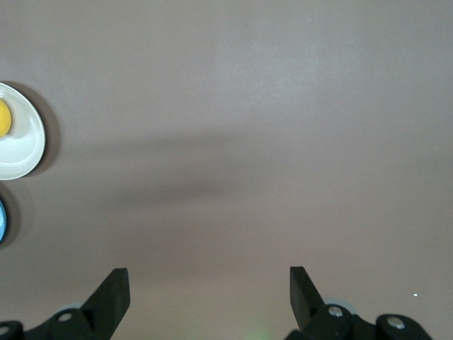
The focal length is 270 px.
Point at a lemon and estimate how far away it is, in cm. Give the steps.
Pixel: (5, 115)
Edges: (5, 104), (5, 134)
Span in the image = 134 − 104 = 30 px
True span ≈ 5.8 cm
Depth = focal length × true span / span in the image = 270 × 5.8 / 30 = 52.2 cm
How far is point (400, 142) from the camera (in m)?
0.553
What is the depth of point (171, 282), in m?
0.642
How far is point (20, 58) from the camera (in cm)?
53.0
